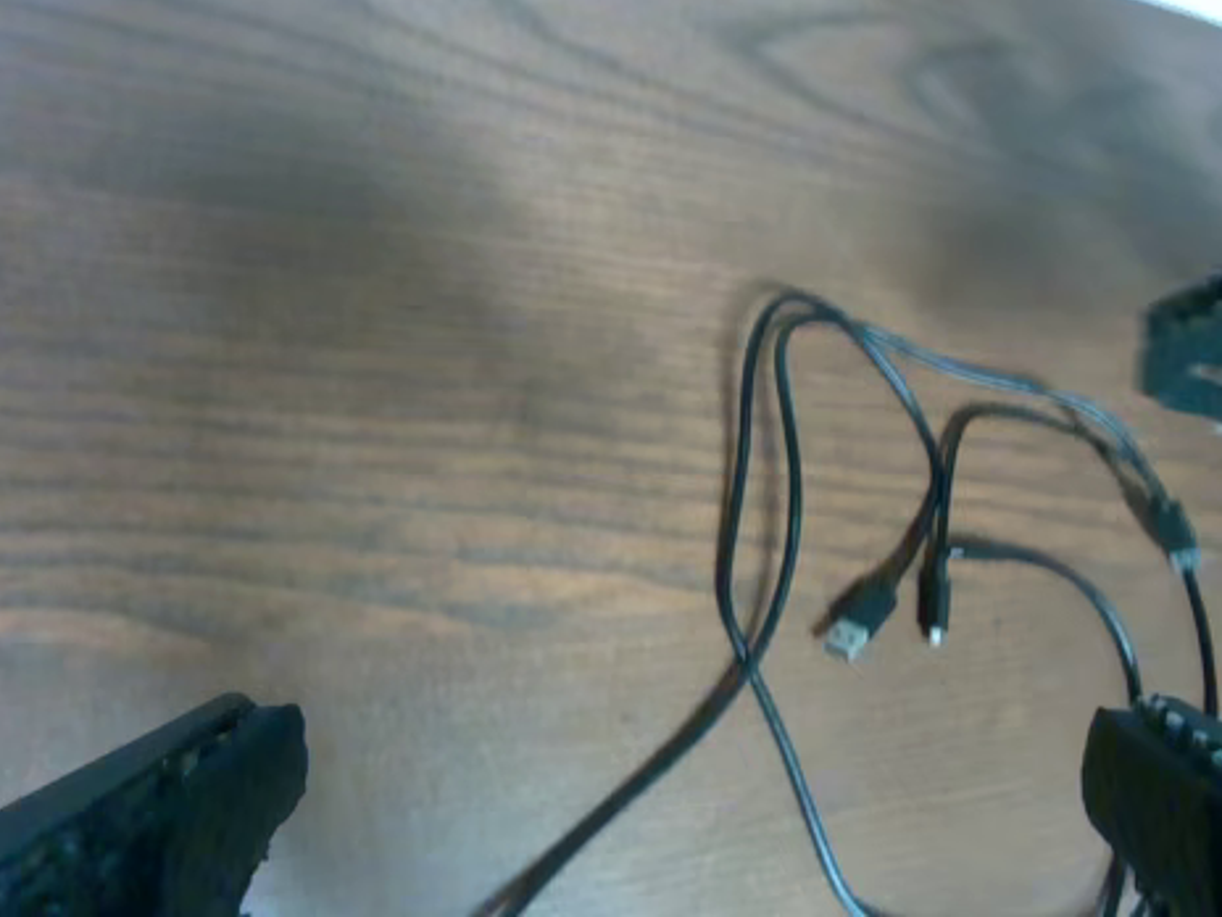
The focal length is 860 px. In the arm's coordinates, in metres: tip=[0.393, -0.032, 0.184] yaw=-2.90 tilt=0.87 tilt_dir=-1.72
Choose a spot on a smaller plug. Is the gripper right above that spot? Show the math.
Smaller plug: at (862, 610)
Where the gripper would land: (438, 734)
Offset right in the picture ≈ 0.150 m
Offset up in the picture ≈ 0.046 m
Picture right, in the arm's axes = (cos(yaw), sin(yaw)) = (cos(-2.90), sin(-2.90)) = (-0.971, -0.239)
Picture up, in the arm's axes = (-sin(yaw), cos(yaw)) = (0.239, -0.971)
Move = offset right · picture right + offset up · picture up = 0.150 · (-0.971, -0.239) + 0.046 · (0.239, -0.971) = (-0.135, -0.081) m
Goal = tip + move = (0.393, -0.032) + (-0.135, -0.081) = (0.258, -0.113) m
Distance to move = √((-0.135)² + (-0.081)²) = 0.157 m
Lined up (within 0.02 m)? 0.157 ≥ 0.02, so no
